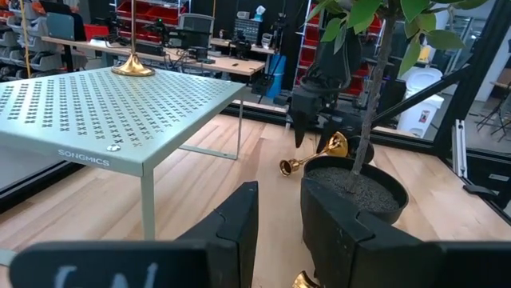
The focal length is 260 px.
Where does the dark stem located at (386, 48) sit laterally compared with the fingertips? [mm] Right by 113 mm.
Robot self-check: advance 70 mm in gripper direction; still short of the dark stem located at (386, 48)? Yes.
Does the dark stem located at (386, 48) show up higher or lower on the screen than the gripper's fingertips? Higher.
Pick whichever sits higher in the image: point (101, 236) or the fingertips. The fingertips.
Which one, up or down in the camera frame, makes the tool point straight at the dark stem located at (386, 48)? Up.
